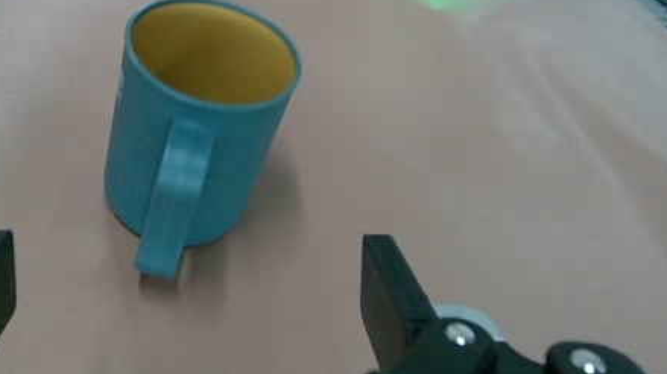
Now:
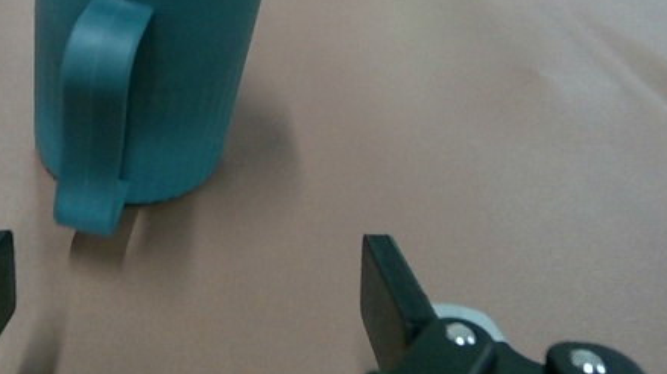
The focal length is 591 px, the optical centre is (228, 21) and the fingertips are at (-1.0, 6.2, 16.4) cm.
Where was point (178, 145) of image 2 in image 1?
[220, 209]
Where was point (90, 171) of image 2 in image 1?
[165, 239]
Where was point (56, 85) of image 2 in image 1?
[142, 178]
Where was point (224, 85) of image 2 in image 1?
[254, 169]
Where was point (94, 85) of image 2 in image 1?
[178, 193]
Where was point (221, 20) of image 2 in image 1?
[259, 131]
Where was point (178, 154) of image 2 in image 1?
[219, 214]
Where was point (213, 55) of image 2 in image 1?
[251, 152]
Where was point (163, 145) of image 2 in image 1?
[209, 209]
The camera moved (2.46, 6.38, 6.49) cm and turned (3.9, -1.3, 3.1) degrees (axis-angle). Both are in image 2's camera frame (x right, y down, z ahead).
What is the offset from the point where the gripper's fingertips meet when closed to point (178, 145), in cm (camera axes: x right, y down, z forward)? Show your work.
Match in image 1: (220, 209)
Lens distortion: small
Without the rotation = (220, 209) rotated by (-3.9, 1.3, -3.1) degrees = (245, 254)
Disparity in y = 254 − 145 = 109 px
Pixels from centre = 254 − 21 = 233 px
Depth = (focal length × move down − pixels from centre × move ahead) ÷ disparity = (591 × 6.38 − 233 × 6.49) ÷ 109 = (3770.58 − 1512.17) ÷ 109 = 2258.41 ÷ 109 = 20.7 cm
Right of the camera = (x − centre x) × depth ÷ focal length = (178 − 228) × 20.7 ÷ 591 = -1.8 cm
Down from the camera = (y − centre y) × depth ÷ focal length = (145 − 21) × 20.7 ÷ 591 = 4.3 cm
Offset = (right, down, depth) − fingertips = (-1.8, 4.3, 20.7) − (-1.0, 6.2, 16.4) = (-0.8, -1.9, 4.3) cm
Between the fingers? no
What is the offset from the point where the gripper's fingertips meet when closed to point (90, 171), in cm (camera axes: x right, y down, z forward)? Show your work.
Match in image 1: (165, 239)
Lens distortion: small
Without the rotation = (165, 239) rotated by (-3.9, 1.3, -3.1) degrees = (190, 288)
Disparity in y = 288 − 171 = 117 px
Pixels from centre = 288 − 21 = 267 px
Depth = (focal length × move down − pixels from centre × move ahead) ÷ disparity = (591 × 6.38 − 267 × 6.49) ÷ 117 = (3770.58 − 1732.83) ÷ 117 = 2037.75 ÷ 117 = 17.4 cm
Right of the camera = (x − centre x) × depth ÷ focal length = (90 − 228) × 17.4 ÷ 591 = -4.1 cm
Down from the camera = (y − centre y) × depth ÷ focal length = (171 − 21) × 17.4 ÷ 591 = 4.4 cm
Offset = (right, down, depth) − fingertips = (-4.1, 4.4, 17.4) − (-1.0, 6.2, 16.4) = (-3.1, -1.8, 1.0) cm
Between the fingers? maybe
